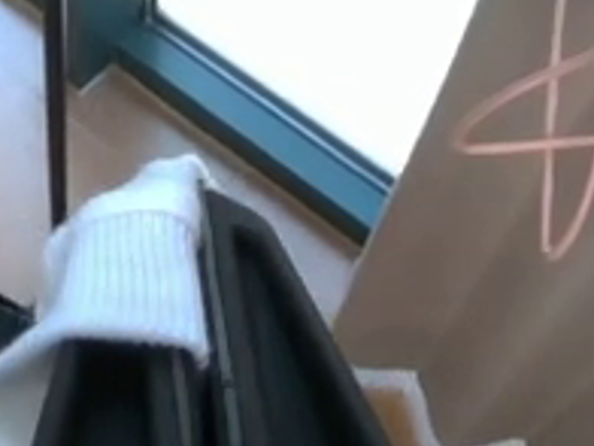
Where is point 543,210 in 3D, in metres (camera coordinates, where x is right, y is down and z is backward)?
(0.232, -0.010, -1.016)

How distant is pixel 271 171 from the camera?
5.223ft

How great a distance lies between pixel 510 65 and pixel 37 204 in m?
0.869

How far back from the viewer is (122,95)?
166.5 centimetres

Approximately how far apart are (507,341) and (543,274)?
0.137 meters

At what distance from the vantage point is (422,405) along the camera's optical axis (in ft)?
4.830

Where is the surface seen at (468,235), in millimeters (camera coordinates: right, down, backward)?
(182, 15, -1140)

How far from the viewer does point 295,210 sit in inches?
62.58

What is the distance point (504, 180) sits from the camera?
1.048 meters

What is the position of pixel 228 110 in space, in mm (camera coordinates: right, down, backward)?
(-113, -178, -1596)

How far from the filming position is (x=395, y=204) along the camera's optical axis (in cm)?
112.7

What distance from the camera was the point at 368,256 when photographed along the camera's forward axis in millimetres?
1210

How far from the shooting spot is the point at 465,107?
3.220 feet

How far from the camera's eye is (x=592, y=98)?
35.75 inches
